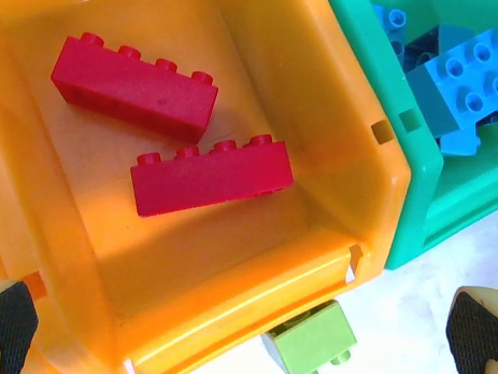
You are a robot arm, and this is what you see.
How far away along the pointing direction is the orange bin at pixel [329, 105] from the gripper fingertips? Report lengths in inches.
2.9 in
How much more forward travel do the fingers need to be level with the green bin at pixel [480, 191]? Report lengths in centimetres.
8.8 cm
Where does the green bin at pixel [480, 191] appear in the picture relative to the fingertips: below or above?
Above
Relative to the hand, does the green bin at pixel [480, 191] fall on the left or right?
Right
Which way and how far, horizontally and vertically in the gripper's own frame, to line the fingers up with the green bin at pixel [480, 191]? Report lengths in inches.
Right by 4.1 in, then down by 0.9 in
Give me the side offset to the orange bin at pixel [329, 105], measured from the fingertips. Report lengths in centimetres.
Right by 3.2 cm
